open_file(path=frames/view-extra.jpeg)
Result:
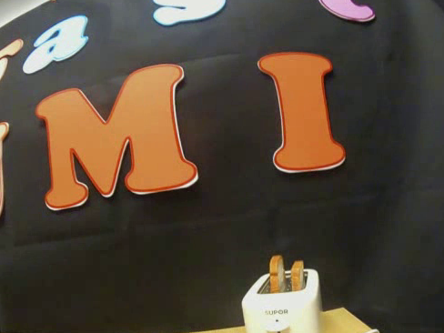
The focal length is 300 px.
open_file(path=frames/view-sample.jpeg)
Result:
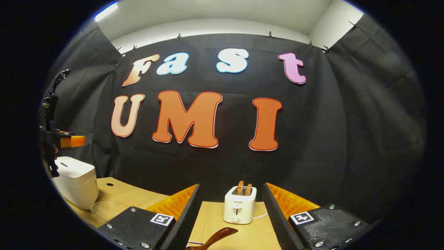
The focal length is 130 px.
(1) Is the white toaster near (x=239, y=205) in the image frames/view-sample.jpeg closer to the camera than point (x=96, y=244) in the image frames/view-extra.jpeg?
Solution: Yes
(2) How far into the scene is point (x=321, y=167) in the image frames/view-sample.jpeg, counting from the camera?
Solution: 54.8 cm
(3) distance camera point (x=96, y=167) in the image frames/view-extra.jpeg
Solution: 59.6 cm
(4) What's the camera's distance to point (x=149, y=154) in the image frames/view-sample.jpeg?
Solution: 66.0 cm
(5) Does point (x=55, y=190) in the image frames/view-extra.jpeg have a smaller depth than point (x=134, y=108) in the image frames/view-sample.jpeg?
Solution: Yes
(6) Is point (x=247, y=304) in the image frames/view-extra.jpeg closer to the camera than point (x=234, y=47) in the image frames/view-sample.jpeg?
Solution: Yes
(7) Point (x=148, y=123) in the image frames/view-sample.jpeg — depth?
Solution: 67.9 cm
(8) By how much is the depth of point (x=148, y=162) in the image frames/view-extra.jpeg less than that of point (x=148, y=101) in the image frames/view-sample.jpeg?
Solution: 11.4 cm
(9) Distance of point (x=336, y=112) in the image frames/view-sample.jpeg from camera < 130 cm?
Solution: Yes
